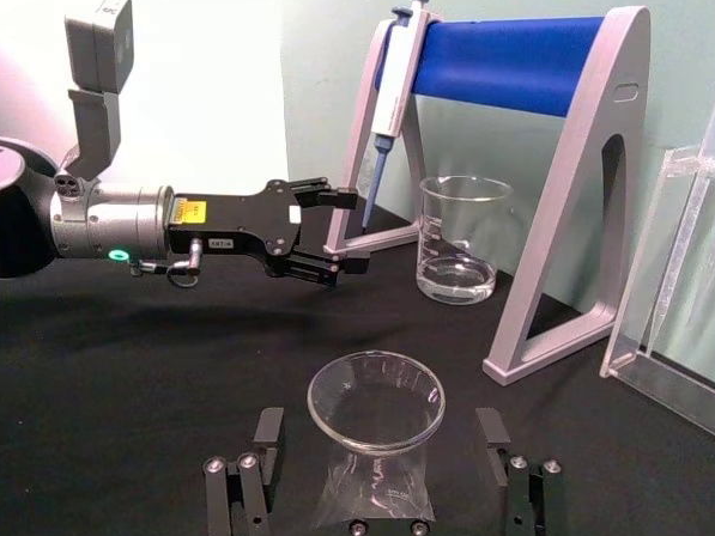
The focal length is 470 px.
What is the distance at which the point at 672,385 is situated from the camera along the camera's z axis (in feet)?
1.215

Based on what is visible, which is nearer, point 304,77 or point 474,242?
point 474,242

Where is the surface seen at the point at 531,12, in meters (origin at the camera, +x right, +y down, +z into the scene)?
(0.174, -0.256, 0.470)

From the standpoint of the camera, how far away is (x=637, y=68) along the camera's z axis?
32.2 centimetres

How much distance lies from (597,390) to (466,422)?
119 millimetres

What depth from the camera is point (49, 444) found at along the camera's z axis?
1.046 feet

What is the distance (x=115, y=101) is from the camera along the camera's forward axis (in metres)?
0.287

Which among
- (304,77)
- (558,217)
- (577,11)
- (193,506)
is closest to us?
(193,506)

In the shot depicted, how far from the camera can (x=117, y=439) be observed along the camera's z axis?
1.058ft

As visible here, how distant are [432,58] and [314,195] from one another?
190 mm

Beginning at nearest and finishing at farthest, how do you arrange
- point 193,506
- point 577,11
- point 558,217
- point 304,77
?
1. point 193,506
2. point 558,217
3. point 577,11
4. point 304,77

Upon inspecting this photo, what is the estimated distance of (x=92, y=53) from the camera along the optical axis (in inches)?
9.61

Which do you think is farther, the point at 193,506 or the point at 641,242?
the point at 641,242

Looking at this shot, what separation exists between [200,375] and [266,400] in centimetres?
6.6

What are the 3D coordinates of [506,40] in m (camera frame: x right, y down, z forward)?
(0.123, -0.188, 0.389)

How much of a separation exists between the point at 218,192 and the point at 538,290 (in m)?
0.887

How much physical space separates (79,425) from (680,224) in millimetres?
458

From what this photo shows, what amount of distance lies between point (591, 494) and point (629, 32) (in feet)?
0.969

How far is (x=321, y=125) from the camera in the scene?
36.47 inches

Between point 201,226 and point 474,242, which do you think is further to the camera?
point 474,242

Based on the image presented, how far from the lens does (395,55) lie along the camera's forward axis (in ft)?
1.539

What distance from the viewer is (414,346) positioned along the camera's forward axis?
43.0 cm

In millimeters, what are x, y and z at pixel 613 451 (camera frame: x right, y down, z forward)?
(177, 127, 321)
